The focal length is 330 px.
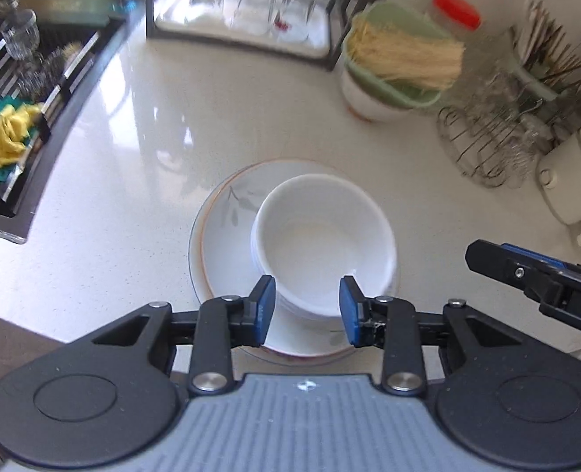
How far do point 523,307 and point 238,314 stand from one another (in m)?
0.48

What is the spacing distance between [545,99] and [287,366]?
68.6 cm

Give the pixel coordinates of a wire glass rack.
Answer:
[498,142]

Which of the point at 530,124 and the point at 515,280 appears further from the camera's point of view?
the point at 530,124

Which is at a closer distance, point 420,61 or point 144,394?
point 144,394

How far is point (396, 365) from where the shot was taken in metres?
0.07

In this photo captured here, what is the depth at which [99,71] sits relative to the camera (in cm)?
35.2

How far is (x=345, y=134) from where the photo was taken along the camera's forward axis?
422 mm

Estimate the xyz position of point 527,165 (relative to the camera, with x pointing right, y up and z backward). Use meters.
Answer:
(0.365, 0.102, -0.408)

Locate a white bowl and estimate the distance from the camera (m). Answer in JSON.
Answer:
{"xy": [323, 242], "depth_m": 0.303}

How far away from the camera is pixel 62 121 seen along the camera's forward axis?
12.41 inches

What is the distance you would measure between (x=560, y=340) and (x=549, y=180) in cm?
30.7

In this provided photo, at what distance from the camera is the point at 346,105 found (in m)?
0.44

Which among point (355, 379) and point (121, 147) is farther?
point (121, 147)

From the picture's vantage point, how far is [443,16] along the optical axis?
15.92 inches

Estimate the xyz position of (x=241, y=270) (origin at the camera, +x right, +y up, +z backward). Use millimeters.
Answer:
(-45, -32, -304)

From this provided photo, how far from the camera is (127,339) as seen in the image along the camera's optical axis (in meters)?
0.08

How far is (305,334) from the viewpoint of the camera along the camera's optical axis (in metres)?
0.27

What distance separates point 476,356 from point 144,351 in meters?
0.08
